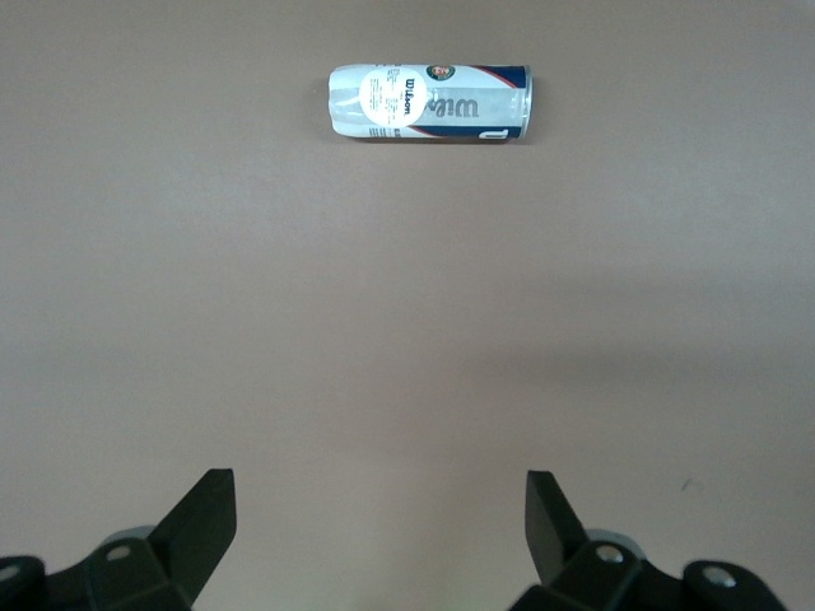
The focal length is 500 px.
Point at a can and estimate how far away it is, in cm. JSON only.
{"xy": [428, 102], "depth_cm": 50.8}
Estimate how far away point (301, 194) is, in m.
0.598
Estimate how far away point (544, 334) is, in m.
0.611
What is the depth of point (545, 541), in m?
0.129
